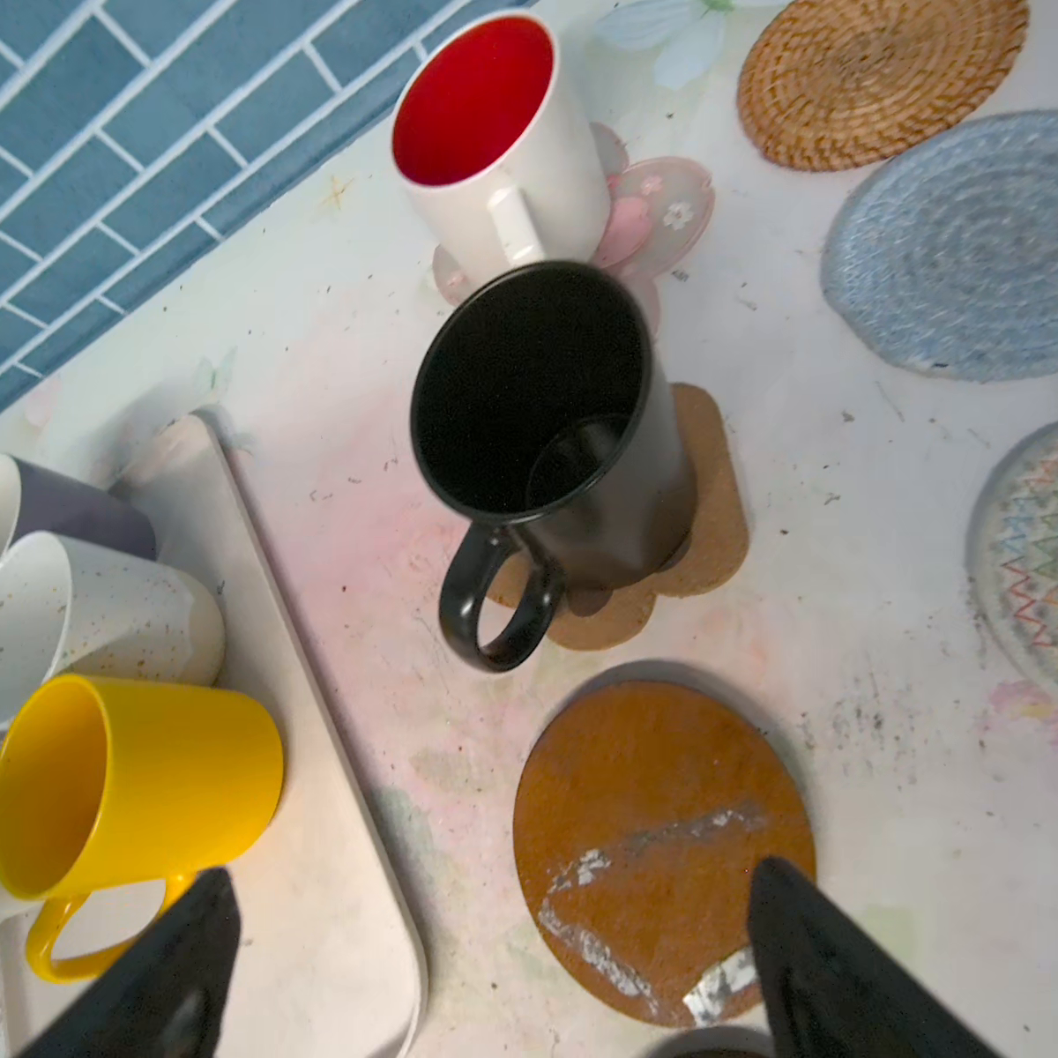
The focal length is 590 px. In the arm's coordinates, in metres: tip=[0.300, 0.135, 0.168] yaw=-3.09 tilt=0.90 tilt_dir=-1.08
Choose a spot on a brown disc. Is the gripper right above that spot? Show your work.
Brown disc: pixel (661, 842)
Spot straight below the gripper: (672, 818)
Error right in the image ≈ -0.005 m
Error up in the image ≈ -0.008 m
Image right, in the arm's axes = (cos(yaw), sin(yaw)) = (cos(-3.09), sin(-3.09)) = (-0.999, -0.052)
Image up, in the arm's axes = (-sin(yaw), cos(yaw)) = (0.052, -0.999)
Move = error right × image right + error up × image up = -0.005 × (-0.999, -0.052) + (-0.008) × (0.052, -0.999) = (0.005, 0.008) m
Target = tip + move = (0.300, 0.135) + (0.005, 0.008) = (0.305, 0.143) m
Distance to move = √(0.005² + 0.008²) = 0.009 m
Lined up (within 0.02 m)? 0.009 < 0.02, so yes
